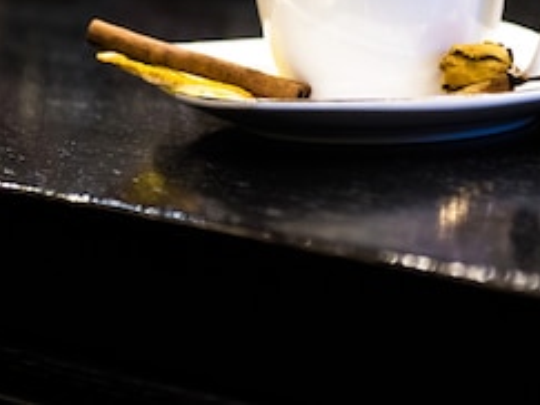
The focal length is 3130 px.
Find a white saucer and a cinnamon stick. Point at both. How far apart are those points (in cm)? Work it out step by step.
White saucer: pixel (412, 112), depth ~ 95.9 cm
Cinnamon stick: pixel (192, 61), depth ~ 101.0 cm
Offset across the image ~ 7.2 cm
Depth offset = 101.0 - 95.9 = 5.1 cm
Straight-line distance = sqrt(offset across the image**2 + depth offset**2) = sqrt(7.2**2 + 5.1**2) = 8.8 cm
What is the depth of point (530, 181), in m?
0.947
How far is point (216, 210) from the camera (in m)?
0.922
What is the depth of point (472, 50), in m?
0.995
